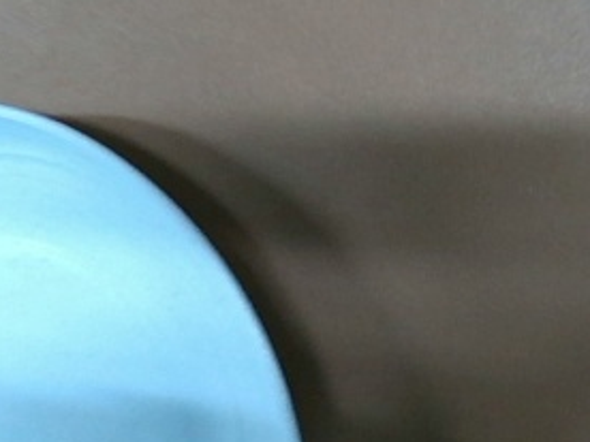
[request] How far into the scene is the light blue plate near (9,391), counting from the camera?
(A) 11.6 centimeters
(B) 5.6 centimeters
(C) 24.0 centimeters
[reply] C
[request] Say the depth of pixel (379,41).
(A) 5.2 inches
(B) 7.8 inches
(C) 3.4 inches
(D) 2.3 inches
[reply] B
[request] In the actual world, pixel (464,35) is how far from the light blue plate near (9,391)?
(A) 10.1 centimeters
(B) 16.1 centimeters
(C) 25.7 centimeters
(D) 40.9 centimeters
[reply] B
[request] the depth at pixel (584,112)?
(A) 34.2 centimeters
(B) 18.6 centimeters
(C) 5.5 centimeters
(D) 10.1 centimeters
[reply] B
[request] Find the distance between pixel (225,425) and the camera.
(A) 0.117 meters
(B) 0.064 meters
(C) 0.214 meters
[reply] C
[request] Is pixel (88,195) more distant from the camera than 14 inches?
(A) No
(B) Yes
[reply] A
